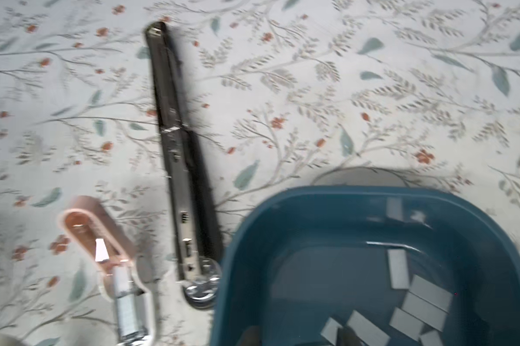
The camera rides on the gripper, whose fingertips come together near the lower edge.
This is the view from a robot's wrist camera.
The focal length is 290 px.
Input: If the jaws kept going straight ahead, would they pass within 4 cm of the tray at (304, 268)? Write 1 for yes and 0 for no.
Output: 0
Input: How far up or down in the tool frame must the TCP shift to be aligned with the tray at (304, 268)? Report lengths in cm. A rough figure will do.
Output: Down 7 cm.
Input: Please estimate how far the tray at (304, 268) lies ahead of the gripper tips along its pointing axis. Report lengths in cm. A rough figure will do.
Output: Approximately 11 cm.
